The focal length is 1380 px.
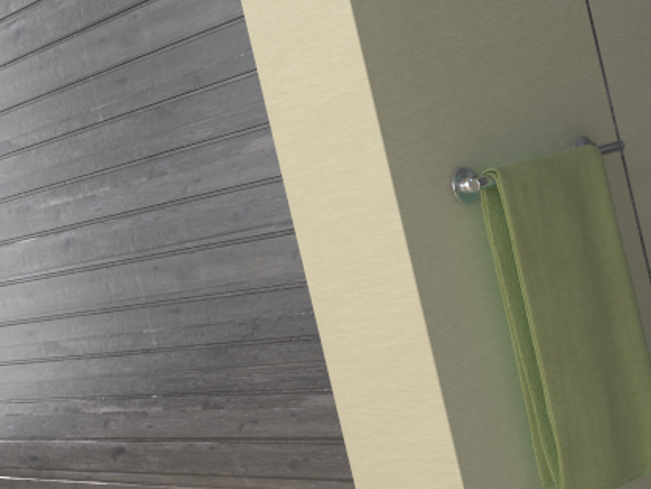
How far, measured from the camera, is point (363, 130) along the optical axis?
1664mm

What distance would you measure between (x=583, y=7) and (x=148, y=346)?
211cm

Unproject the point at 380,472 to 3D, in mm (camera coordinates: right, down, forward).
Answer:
(70, 291, 1774)

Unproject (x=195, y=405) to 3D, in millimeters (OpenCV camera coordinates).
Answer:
(-344, 425, 3643)

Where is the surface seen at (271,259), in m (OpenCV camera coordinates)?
(-0.13, 0.03, 3.27)

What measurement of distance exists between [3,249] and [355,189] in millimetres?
2759

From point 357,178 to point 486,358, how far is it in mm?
275

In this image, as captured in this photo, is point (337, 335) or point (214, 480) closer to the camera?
point (337, 335)

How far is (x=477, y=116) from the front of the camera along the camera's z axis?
1754 millimetres

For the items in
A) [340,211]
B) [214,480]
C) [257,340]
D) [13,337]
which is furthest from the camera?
[13,337]

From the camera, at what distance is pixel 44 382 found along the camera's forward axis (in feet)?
13.9

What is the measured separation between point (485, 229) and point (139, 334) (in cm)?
217

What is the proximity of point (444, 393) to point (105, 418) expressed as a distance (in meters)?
2.49

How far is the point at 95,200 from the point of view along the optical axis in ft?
12.5

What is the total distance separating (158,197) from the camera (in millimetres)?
3569

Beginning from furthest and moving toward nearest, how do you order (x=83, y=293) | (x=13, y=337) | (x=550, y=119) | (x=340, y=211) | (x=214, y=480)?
(x=13, y=337)
(x=83, y=293)
(x=214, y=480)
(x=550, y=119)
(x=340, y=211)

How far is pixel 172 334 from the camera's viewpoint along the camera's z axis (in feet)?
12.0

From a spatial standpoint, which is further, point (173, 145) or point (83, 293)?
point (83, 293)

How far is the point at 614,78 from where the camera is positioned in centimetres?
141

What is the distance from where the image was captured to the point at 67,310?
4.03 m

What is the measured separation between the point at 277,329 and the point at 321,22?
1705 mm

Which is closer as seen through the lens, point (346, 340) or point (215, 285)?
point (346, 340)

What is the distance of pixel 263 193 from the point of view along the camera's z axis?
324 cm
